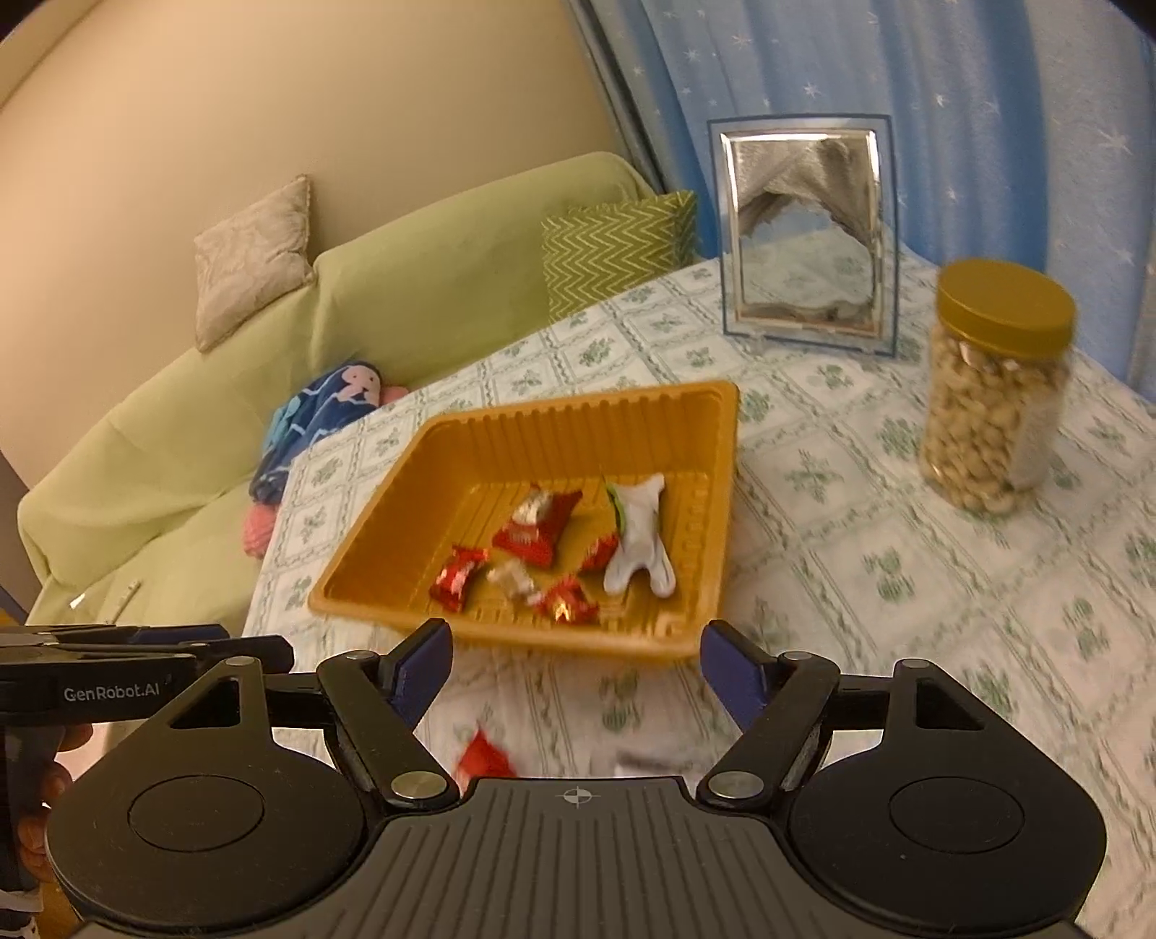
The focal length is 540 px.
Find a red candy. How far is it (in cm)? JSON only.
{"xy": [463, 562], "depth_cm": 39.1}
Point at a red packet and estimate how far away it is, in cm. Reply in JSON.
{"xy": [483, 758], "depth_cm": 25.5}
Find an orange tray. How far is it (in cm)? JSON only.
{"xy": [467, 467], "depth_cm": 46.9}
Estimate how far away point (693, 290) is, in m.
0.628
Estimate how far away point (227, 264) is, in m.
1.232
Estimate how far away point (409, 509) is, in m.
0.421
